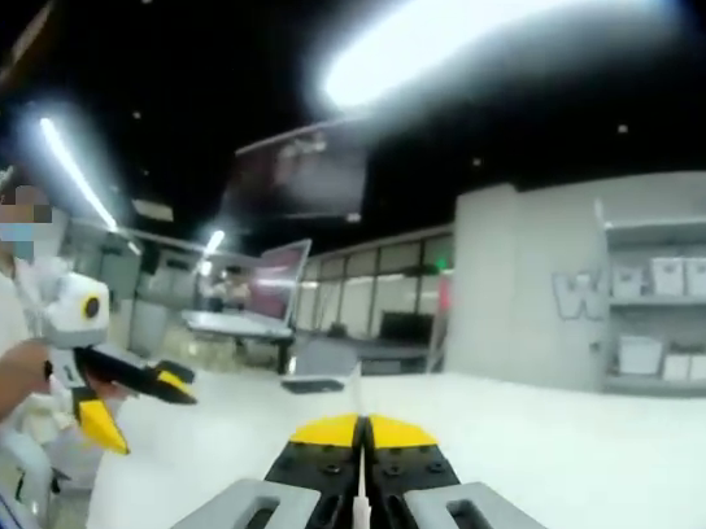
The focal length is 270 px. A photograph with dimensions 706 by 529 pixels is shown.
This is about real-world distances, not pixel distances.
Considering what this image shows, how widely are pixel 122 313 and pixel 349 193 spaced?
149.09 inches

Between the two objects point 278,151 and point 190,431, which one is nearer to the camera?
point 190,431

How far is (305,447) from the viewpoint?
0.07 meters

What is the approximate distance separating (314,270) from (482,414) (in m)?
5.23

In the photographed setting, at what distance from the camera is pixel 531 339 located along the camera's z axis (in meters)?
2.16

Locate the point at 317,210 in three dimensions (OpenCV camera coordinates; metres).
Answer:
(-0.095, -0.145, 0.724)

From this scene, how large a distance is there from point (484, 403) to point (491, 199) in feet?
9.00

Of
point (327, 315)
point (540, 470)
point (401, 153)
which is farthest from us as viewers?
point (327, 315)

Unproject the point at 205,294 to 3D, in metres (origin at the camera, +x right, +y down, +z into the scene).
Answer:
(-2.461, 0.465, 4.122)

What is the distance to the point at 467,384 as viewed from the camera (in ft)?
2.93

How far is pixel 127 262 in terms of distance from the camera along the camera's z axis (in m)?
3.33

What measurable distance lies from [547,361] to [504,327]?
1.854ft

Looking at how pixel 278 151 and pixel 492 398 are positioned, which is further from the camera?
pixel 278 151

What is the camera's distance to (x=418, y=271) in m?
4.03

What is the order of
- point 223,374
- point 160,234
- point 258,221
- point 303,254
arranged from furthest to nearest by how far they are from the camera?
point 160,234
point 258,221
point 303,254
point 223,374

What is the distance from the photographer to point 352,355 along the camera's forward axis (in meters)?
2.23

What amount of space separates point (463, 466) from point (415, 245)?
4051mm

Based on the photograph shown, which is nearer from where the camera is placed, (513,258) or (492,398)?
(492,398)

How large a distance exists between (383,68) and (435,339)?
254.3 centimetres

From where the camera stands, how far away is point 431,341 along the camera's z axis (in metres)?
2.79

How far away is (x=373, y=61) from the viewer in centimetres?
137.6

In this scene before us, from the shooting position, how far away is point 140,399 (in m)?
0.29

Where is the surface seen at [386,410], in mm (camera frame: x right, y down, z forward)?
(69, 304, 516)
